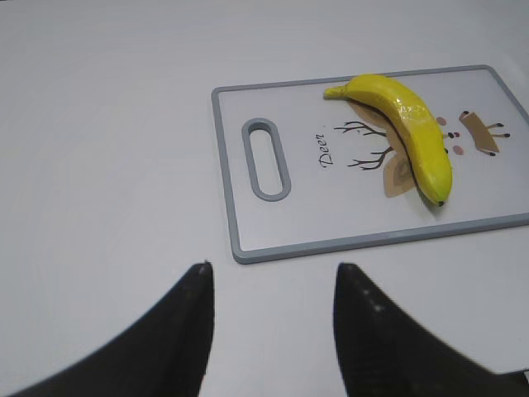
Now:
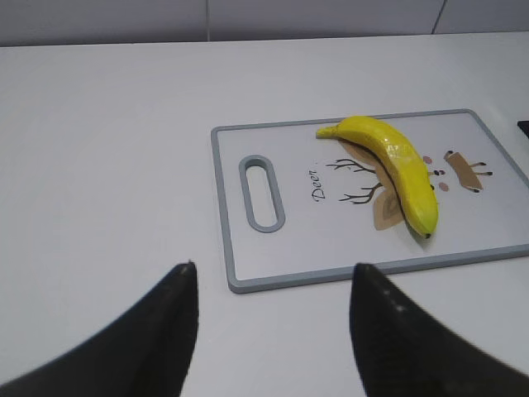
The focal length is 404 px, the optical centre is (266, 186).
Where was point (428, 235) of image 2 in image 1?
[441, 203]
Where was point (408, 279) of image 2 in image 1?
[419, 247]
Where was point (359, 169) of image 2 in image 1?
[369, 132]
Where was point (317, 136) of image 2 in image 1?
[325, 97]
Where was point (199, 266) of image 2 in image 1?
[202, 236]
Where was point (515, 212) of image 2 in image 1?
out of view
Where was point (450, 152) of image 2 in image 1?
[466, 113]
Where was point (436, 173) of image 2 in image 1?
[451, 135]
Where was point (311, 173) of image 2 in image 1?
[318, 137]
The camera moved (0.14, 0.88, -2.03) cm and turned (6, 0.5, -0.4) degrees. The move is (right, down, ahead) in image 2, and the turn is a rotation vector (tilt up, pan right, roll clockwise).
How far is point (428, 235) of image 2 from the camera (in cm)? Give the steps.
Same point in image 1: (441, 203)
Lens distortion: small
With the camera's turn undone = (441, 203) rotated by (-6, -0.5, 0.4) degrees = (438, 247)
Disparity in y = 247 − 235 = 12 px
Pixels from centre = 247 − 186 = 61 px
Depth = (focal length × move down − pixels from centre × move ahead) / disparity = (404 × 0.88 − 61 × (-2.03)) / 12 = (355.52 − (-123.83)) / 12 = 479.35 / 12 = 39.9 cm
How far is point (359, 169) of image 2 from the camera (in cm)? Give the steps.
Same point in image 1: (369, 132)
Lens distortion: small
With the camera's turn undone = (369, 132) rotated by (-6, -0.5, 0.4) degrees = (365, 175)
Disparity in x = 365 − 359 = 6 px, too small to triangulate
Estimated depth ≈ 48.0 cm
